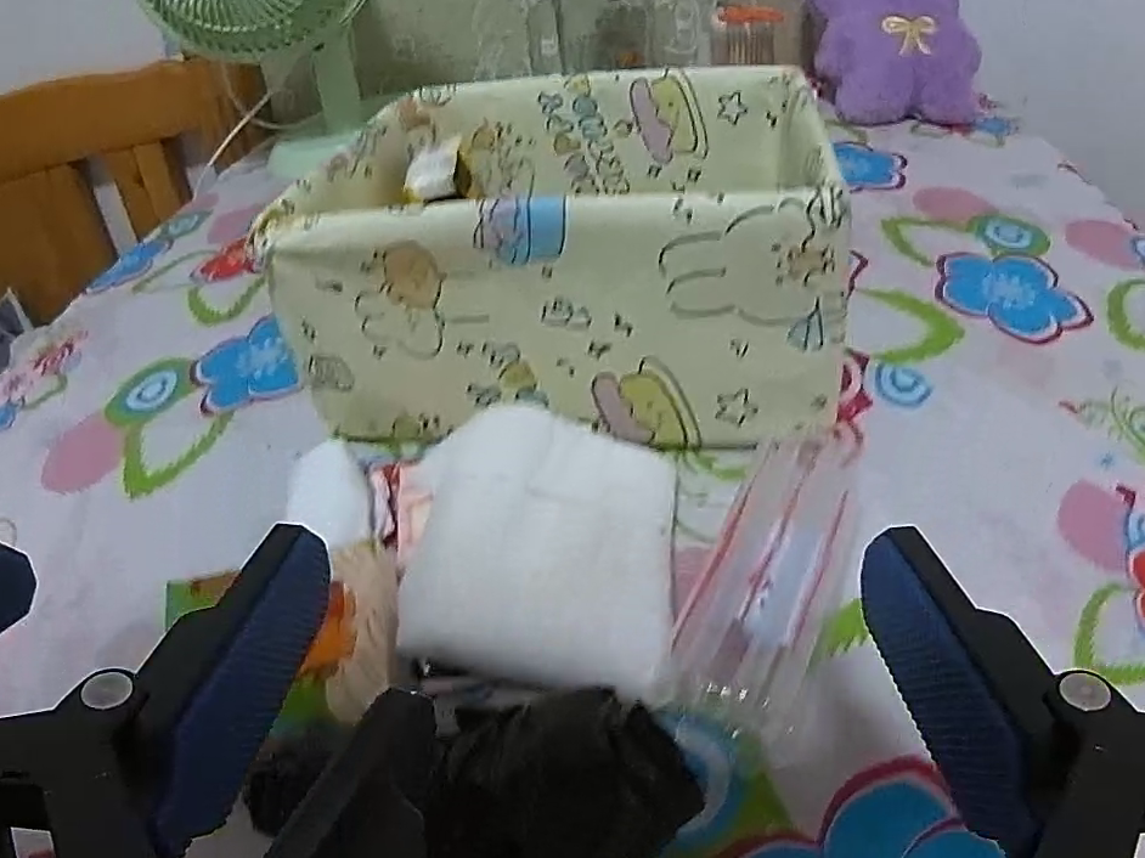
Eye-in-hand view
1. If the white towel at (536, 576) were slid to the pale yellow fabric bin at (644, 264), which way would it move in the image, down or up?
up
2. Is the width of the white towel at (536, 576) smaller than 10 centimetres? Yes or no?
yes
